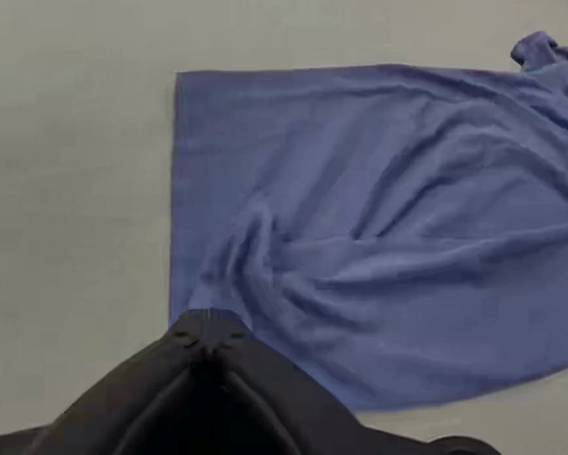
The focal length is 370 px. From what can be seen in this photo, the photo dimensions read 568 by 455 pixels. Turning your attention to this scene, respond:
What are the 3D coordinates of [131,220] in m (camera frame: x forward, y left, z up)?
(0.313, 0.135, 0.003)

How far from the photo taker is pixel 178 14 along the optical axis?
0.470 meters

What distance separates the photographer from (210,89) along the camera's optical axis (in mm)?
394

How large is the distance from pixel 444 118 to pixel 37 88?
1.669 feet

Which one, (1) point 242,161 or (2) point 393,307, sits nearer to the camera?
(2) point 393,307

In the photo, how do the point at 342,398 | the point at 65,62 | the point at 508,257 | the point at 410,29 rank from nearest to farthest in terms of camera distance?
the point at 342,398 < the point at 508,257 < the point at 65,62 < the point at 410,29

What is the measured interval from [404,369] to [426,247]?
10.6 cm

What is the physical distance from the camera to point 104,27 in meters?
0.447

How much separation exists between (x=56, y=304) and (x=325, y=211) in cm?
24.5

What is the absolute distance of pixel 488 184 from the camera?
36.0 centimetres

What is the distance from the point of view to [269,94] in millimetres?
396

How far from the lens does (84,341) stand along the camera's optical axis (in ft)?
0.854

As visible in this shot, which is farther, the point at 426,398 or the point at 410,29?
the point at 410,29

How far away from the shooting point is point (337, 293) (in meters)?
0.294

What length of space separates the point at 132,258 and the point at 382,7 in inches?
20.53

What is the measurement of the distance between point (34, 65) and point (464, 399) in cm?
62.9

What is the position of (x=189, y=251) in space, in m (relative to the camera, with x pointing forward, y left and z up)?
(0.305, 0.078, -0.022)

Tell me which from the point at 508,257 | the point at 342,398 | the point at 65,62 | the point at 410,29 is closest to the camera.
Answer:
the point at 342,398

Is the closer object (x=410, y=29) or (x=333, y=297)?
(x=333, y=297)

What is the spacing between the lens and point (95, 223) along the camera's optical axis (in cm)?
30.7

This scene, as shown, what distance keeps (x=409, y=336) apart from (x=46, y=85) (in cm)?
49.5

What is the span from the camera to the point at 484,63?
1.534 ft

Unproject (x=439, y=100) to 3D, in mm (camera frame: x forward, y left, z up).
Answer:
(410, -193, 142)
